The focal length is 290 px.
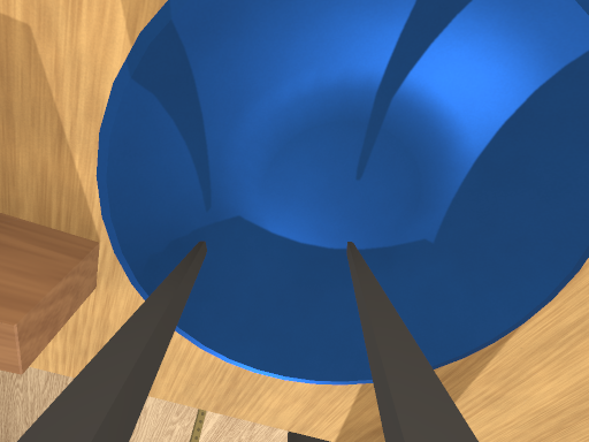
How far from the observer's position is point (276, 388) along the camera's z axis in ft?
0.72

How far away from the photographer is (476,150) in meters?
0.12

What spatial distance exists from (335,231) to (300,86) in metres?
0.07

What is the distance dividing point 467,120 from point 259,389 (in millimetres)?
218

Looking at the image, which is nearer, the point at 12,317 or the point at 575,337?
the point at 12,317

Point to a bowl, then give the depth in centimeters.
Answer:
[354, 157], 12.3 centimeters

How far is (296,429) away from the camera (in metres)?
0.25

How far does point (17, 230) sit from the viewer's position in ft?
0.45

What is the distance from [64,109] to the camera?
0.12 metres

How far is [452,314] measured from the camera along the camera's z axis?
141 millimetres

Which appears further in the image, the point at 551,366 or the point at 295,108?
the point at 551,366

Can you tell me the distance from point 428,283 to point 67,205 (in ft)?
0.60

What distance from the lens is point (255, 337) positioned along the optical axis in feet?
0.49

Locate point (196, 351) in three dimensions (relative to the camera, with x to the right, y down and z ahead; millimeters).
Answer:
(-67, 88, 197)

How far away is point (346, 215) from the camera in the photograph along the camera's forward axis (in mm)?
137

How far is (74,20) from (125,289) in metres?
0.13

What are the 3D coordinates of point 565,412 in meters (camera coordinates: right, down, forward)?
(0.215, 0.152, 0.231)

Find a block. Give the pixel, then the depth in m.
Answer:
(39, 287), 0.121 m
